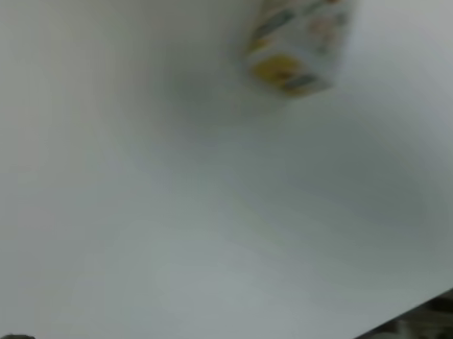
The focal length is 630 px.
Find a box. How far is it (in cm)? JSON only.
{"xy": [301, 26], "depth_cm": 34.4}
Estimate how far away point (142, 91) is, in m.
0.332
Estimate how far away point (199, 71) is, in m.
0.352
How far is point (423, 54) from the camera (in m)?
0.459
